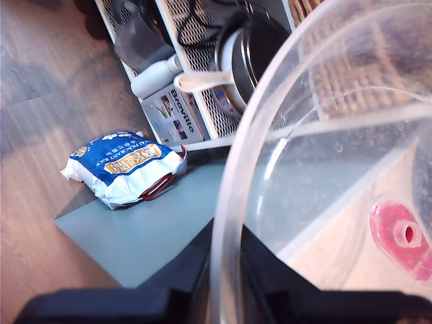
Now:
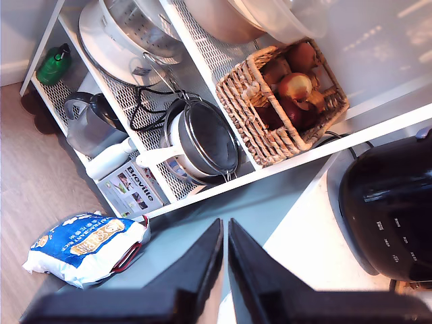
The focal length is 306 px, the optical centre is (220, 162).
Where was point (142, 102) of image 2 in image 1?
[197, 12]
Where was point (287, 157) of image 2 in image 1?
[370, 110]
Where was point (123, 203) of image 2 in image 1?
[164, 129]
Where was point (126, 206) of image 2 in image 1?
[167, 132]
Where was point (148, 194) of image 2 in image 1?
[189, 124]
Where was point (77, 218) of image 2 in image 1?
[117, 135]
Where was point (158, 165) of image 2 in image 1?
[203, 93]
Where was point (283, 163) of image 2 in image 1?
[361, 117]
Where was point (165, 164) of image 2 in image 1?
[211, 93]
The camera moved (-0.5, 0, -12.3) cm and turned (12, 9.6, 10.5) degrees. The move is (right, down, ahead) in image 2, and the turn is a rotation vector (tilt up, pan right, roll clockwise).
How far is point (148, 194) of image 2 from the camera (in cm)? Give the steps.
Same point in image 1: (189, 124)
Lens distortion: small
With the camera's turn undone = (189, 124) rotated by (-12, -9.6, -10.5) degrees = (135, 199)
Disparity in x = 135 − 148 = -13 px
Pixels from centre = 135 − 220 = -85 px
Depth = (focal length × move right − pixels from centre × move ahead) ÷ disparity = (306 × (-0.5) − (-85) × (-12.3)) ÷ (-13) = (-153 − 1045.5) ÷ (-13) = -1198.5 ÷ (-13) = 92.2 cm
